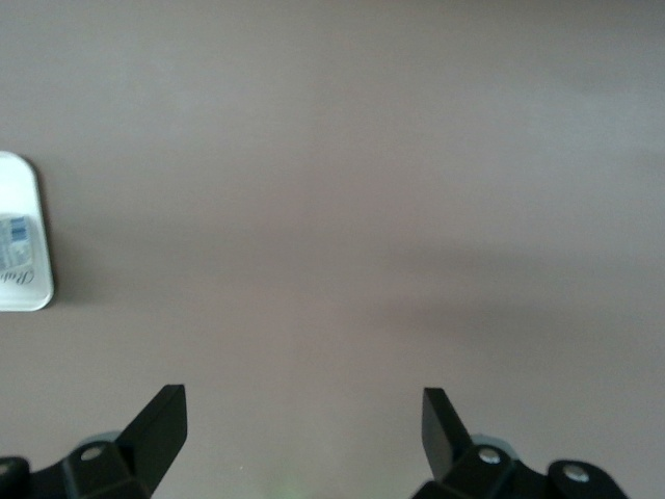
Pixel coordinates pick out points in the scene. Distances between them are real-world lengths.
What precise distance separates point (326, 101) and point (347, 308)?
0.285 metres

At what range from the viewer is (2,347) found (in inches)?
23.33

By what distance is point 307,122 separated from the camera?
0.523 m

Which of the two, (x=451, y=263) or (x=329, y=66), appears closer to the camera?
(x=329, y=66)

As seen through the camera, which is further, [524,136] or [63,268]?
[63,268]

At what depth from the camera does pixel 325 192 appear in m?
0.545

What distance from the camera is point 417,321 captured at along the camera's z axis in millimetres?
591

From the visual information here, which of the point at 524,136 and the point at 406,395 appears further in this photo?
the point at 406,395

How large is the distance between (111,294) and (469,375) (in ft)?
1.783

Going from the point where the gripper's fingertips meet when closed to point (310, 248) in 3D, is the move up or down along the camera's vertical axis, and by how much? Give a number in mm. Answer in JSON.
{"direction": "up", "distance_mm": 63}

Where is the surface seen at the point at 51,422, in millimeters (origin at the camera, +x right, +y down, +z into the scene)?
(-445, 269, 624)

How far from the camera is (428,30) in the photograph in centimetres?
49.8

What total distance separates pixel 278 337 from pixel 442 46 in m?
0.452

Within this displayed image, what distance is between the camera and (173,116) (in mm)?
519

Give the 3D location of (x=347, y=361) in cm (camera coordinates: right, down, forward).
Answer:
(1.9, 16.6, 60.5)

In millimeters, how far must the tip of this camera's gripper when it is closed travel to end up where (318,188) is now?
406

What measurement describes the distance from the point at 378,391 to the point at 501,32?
0.523 m

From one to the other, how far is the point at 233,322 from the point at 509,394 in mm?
438

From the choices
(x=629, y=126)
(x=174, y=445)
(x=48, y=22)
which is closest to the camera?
(x=174, y=445)

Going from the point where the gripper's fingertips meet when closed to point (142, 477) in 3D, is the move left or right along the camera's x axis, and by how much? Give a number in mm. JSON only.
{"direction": "left", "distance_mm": 45}

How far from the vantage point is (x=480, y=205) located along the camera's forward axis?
55.0 centimetres

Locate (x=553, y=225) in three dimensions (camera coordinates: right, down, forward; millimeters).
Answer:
(305, -36, 558)

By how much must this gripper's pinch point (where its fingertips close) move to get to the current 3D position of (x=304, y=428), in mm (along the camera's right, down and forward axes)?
(-37, 221, 470)

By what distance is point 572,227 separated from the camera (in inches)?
22.01

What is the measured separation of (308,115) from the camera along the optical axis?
1.708 ft

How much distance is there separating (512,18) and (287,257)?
16.57 inches

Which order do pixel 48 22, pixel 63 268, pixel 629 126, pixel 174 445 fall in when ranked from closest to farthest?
pixel 174 445 → pixel 48 22 → pixel 629 126 → pixel 63 268
